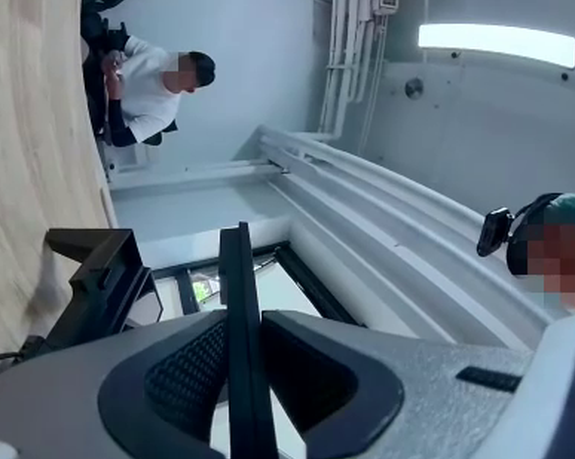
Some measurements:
Operator: Depth reading at the spot at pixel 306,144?
Robot: It's roughly 171cm from the lens.
Operator: So how far away from us is the spot at pixel 390,294 in this picture?
Robot: It's roughly 118cm from the lens.
Operator: What is the distance between the spot at pixel 306,144 and the spot at pixel 335,173, measured point to point?
Robot: 32cm or so.
Operator: closer one? the spot at pixel 391,309 / the spot at pixel 83,250
Robot: The spot at pixel 83,250.
